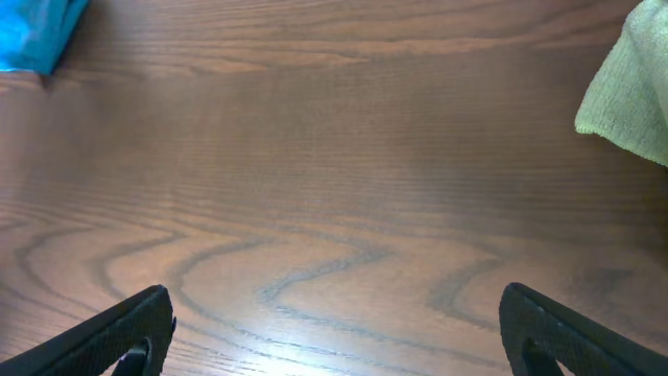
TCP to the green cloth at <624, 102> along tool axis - 0.171 m.
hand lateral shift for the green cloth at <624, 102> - 0.208 m to the right.
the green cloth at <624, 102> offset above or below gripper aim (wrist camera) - 0.026 m up.
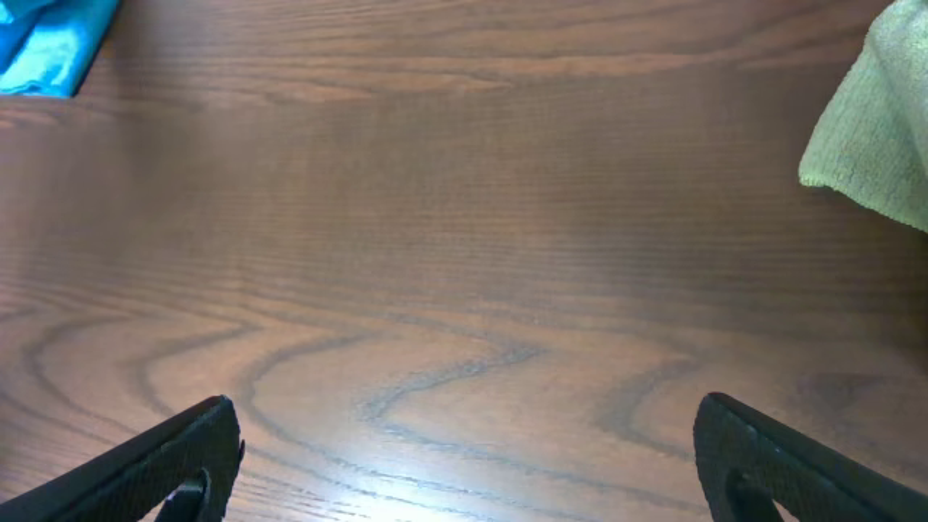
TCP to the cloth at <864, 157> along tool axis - 0.168 m.
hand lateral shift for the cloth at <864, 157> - 0.206 m to the right.
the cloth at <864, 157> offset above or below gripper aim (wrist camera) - 0.020 m up.
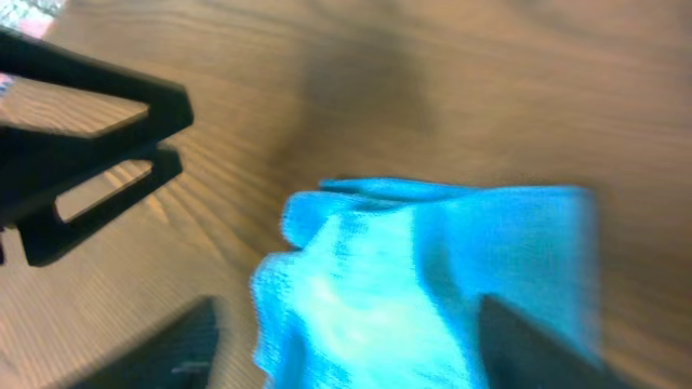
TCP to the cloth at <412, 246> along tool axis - 0.069 m.
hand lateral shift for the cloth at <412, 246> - 0.033 m to the right.
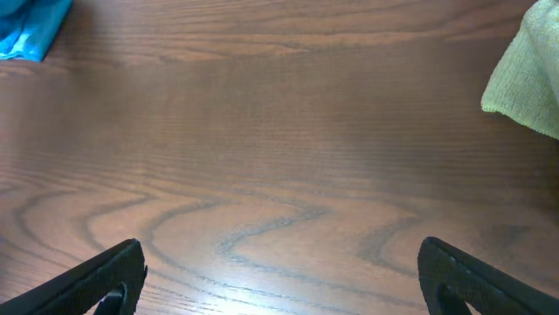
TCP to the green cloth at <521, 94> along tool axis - 0.168 m.
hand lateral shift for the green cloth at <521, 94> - 0.206 m to the right.
